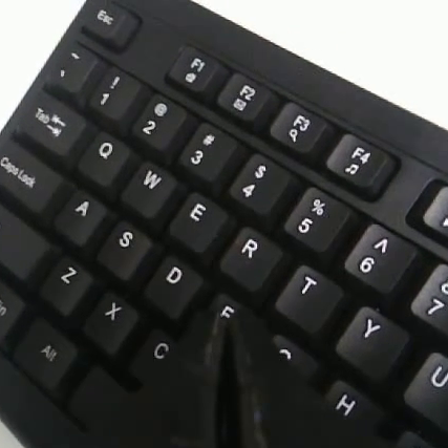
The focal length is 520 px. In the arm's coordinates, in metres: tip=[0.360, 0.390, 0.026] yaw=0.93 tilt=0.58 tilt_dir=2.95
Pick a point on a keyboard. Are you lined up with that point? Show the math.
Keyboard: pixel (179, 170)
Going straight down, the gripper lands at: (244, 367)
Error right in the image ≈ -0.021 m
Error up in the image ≈ 0.057 m
Image right, in the arm's axes = (cos(yaw), sin(yaw)) = (cos(0.93), sin(0.93)) = (0.598, 0.802)
Image up, in the arm's axes = (-sin(yaw), cos(yaw)) = (-0.802, 0.598)
Move = error right * image right + error up * image up = -0.021 * (0.598, 0.802) + 0.057 * (-0.802, 0.598) = (-0.058, 0.017) m
New position = tip + move = (0.360, 0.390) + (-0.058, 0.017) = (0.302, 0.407) m
Length of the move = sqrt((-0.058)^2 + 0.017^2) = 0.060 m
Lined up (within 0.02 m)? 0.060 >= 0.02, so no
